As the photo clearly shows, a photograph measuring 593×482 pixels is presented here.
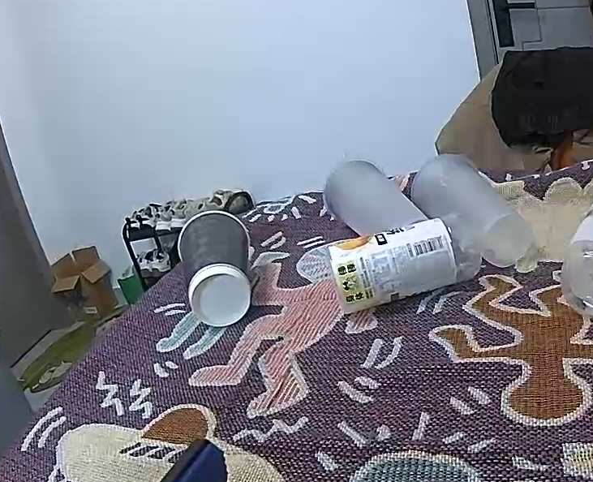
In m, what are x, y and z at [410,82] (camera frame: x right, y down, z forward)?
(0.405, -0.608, 1.794)

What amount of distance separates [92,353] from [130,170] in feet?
6.817

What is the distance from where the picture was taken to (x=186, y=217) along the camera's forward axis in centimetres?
214.3

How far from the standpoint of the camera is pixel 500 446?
25.1cm

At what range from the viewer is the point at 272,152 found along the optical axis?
6.915ft

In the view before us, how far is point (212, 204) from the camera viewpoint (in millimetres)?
2071

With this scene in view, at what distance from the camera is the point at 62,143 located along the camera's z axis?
250.3 centimetres

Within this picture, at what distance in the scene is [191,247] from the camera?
0.552 metres

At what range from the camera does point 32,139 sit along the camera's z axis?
8.443ft

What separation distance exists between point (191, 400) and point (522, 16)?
1.714 meters

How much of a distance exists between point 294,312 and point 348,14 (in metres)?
1.597

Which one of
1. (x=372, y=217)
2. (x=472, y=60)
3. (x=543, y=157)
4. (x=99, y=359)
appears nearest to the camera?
(x=99, y=359)

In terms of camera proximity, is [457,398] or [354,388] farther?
[354,388]

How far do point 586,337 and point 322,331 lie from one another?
0.225 meters

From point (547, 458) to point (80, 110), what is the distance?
263.1 cm

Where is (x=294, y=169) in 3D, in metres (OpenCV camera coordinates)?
(-0.013, -0.302, 2.105)

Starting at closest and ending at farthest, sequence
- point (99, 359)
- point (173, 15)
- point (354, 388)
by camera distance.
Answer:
point (354, 388)
point (99, 359)
point (173, 15)

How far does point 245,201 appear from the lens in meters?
2.153

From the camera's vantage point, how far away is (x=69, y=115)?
7.937 feet

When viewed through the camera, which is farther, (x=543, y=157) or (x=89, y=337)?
(x=89, y=337)

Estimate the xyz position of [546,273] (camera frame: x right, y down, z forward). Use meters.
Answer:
(0.226, 0.028, 0.413)

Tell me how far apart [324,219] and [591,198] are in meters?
0.353

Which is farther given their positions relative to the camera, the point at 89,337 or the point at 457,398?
the point at 89,337
